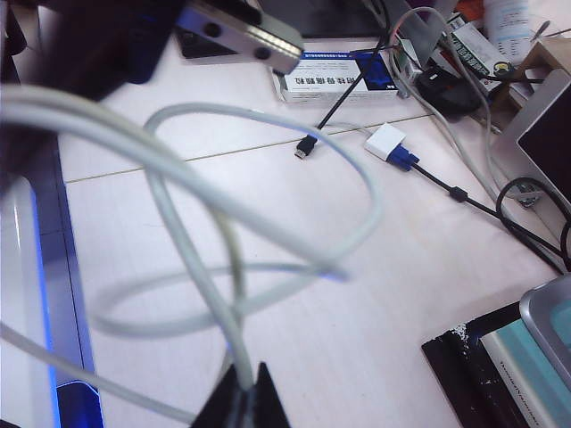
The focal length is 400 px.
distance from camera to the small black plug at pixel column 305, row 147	0.574 m
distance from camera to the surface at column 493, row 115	0.686 m
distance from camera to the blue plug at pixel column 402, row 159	0.592 m
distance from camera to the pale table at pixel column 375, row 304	0.472 m
